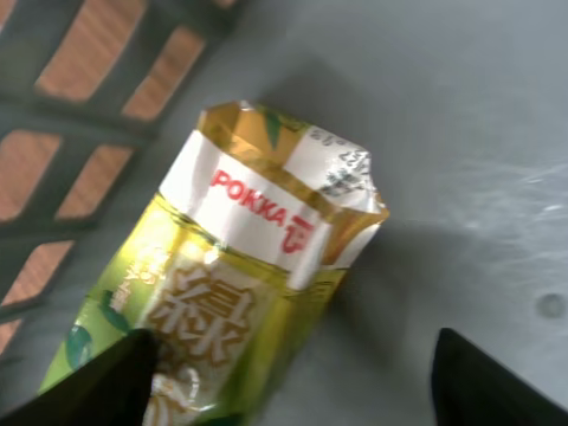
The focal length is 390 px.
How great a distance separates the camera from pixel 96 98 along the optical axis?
0.290ft

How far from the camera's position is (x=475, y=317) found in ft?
0.352

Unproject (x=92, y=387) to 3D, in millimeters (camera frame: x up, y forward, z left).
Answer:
(-31, 67, 33)

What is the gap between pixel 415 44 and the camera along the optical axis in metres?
0.103

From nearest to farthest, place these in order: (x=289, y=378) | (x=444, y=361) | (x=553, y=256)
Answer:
1. (x=444, y=361)
2. (x=553, y=256)
3. (x=289, y=378)

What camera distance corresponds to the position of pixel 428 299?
0.110 meters

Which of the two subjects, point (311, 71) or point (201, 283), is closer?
point (201, 283)

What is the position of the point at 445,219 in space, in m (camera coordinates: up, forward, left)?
(-0.002, 0.106, -0.045)

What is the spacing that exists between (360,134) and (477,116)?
3.1cm

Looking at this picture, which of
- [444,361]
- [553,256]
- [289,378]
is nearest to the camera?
[444,361]

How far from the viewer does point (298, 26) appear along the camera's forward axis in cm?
10.7

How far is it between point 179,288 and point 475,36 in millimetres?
98

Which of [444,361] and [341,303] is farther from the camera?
[341,303]

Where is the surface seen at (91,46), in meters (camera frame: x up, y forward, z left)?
(0.034, 0.078, 0.039)

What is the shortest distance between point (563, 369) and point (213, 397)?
9.4cm

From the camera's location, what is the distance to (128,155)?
0.360 feet

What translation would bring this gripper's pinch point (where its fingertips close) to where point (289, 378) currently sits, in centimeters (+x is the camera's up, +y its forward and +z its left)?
(-2.0, 3.0, -0.2)

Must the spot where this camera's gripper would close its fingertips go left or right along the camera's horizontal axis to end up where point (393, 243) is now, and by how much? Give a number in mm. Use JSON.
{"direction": "right", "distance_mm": 32}

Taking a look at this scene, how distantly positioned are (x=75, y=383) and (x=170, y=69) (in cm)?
7.4

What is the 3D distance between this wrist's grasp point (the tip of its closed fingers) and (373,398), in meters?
0.043

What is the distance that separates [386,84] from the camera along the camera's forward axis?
0.348ft

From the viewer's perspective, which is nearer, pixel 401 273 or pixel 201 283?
pixel 201 283

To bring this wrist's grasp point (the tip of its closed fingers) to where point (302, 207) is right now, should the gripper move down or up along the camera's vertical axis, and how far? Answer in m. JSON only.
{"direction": "up", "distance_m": 0.035}

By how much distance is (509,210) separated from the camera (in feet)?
0.334

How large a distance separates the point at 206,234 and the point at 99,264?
0.209 feet

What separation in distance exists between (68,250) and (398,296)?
0.338 feet

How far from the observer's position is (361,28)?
0.347 ft
